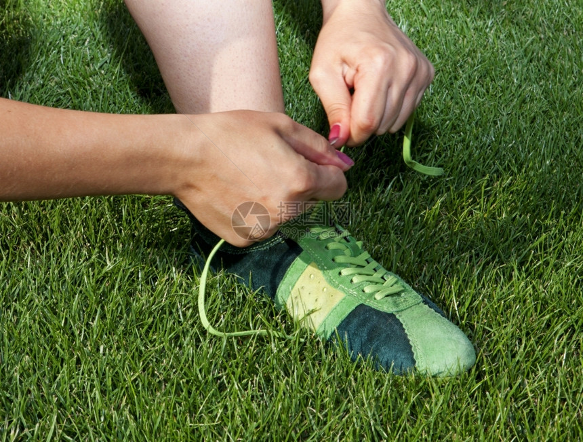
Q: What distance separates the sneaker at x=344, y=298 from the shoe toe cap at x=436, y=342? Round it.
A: About 8cm.
